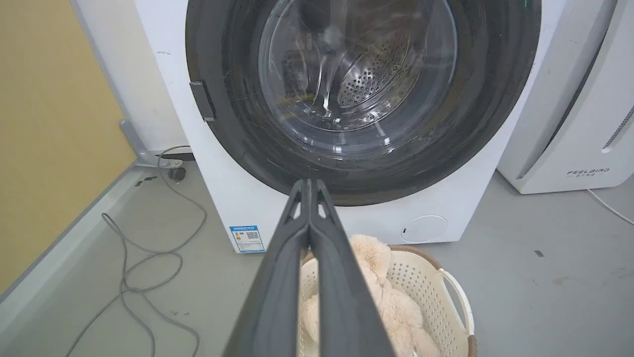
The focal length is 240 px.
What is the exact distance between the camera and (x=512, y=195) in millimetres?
793

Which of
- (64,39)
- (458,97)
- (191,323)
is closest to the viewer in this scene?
(458,97)

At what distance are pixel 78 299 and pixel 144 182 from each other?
1.701 feet

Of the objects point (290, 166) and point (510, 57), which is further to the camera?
point (290, 166)

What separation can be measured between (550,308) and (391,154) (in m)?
0.53

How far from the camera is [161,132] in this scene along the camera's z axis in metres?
1.03

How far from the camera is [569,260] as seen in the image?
0.59 meters

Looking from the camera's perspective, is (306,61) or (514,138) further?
(514,138)

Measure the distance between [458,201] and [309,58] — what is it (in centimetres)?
45.2

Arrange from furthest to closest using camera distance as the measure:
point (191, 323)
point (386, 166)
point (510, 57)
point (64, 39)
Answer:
point (64, 39), point (191, 323), point (386, 166), point (510, 57)

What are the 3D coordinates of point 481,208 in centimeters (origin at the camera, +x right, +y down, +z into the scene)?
(54.2, 11.6, 76.2)

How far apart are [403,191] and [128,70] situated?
1038 millimetres

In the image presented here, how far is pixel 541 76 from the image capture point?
648mm

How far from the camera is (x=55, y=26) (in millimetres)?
666

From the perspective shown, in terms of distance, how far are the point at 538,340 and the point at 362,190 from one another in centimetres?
49.0

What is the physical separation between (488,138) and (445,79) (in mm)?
121

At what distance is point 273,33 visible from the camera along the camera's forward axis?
0.36 meters

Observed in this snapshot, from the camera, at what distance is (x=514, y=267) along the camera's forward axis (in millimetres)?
598

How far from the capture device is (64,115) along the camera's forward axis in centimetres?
71.7

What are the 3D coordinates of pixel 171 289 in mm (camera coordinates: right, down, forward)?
(-381, 311, 632)

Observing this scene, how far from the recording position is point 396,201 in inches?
21.42

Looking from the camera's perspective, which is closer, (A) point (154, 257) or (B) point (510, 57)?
(B) point (510, 57)

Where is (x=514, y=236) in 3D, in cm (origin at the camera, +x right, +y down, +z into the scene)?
(58.2, 18.4, 67.0)
